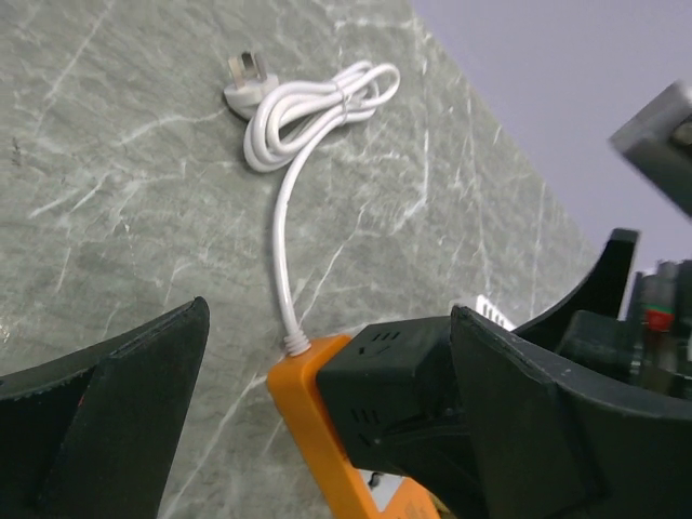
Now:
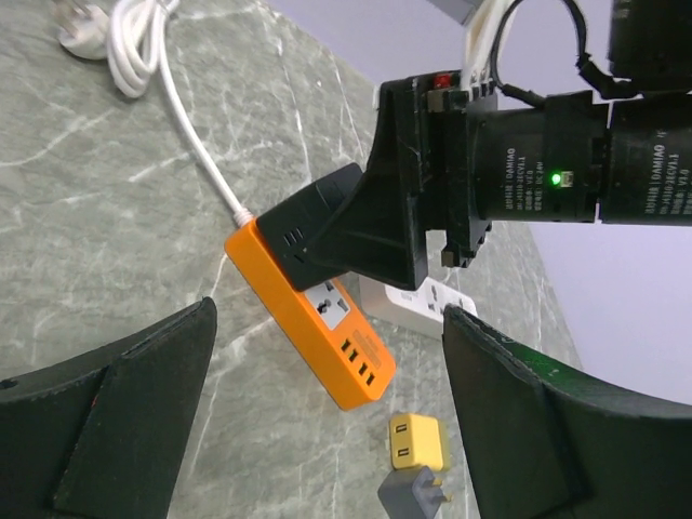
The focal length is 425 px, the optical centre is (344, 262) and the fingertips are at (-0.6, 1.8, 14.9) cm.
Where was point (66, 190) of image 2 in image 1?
[224, 154]
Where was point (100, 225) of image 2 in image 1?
[243, 193]
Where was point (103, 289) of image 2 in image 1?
[233, 253]
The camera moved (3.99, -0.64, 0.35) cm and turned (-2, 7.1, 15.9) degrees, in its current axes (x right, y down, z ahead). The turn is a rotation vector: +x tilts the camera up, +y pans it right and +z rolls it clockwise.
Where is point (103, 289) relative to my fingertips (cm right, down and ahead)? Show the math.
Match in image 1: (233, 253)
Lens distortion: small
With the camera's turn undone = (233, 253) rotated by (2, -7.1, -15.9) degrees = (175, 277)
Parallax in x = 175 - 103 = 72 px
Pixels from centre = 175 - 344 = -169 px
Depth = (focal length × move right - pixels from centre × move ahead) / parallax = (425 × 3.99 - (-169) × 0.35) / 72 = (1695.75 - (-59.15)) / 72 = 1754.9 / 72 = 24.4 cm
Right of the camera ≈ -14.0 cm
Down from the camera ≈ 1.6 cm
Offset = (right, down, depth) - fingertips = (-14.0, 1.6, 24.4) - (-0.6, 1.8, 14.9) = (-13.4, -0.2, 9.5) cm
Would closing now pinch that exact spot? no
